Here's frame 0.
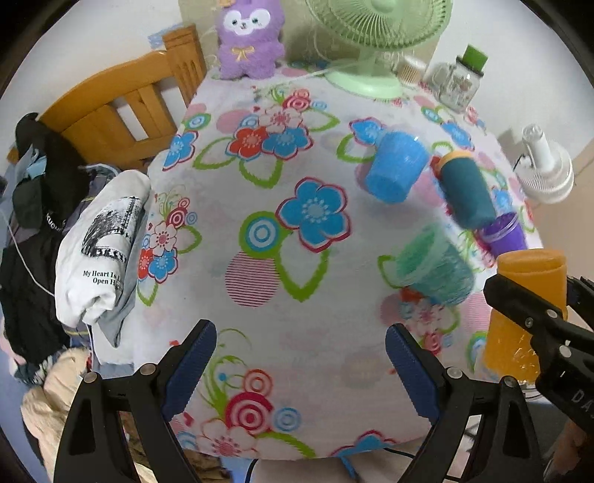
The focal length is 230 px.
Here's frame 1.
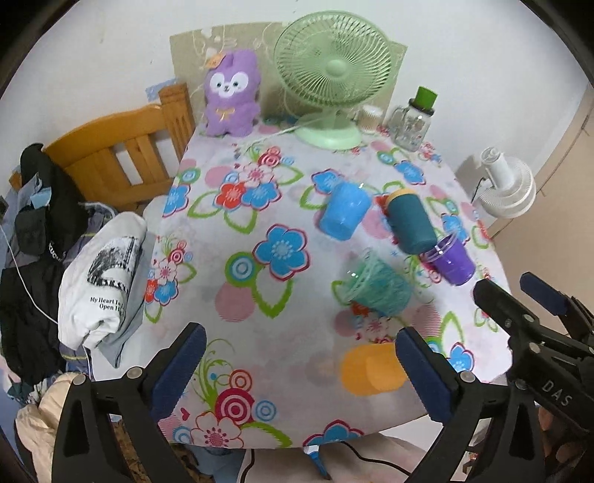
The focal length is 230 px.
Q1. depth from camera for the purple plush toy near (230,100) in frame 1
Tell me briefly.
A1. 40.2 centimetres from the camera.

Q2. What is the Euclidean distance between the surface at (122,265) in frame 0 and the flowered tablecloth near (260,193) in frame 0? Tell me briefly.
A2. About 30.4 centimetres, straight-line.

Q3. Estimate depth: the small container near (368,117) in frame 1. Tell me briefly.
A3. Somewhere near 49.6 centimetres.

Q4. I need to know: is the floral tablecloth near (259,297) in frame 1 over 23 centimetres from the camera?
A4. Yes.

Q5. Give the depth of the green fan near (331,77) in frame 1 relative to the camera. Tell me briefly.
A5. 29.5 centimetres or so.

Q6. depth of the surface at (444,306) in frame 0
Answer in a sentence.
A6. It's about 22.9 centimetres away.

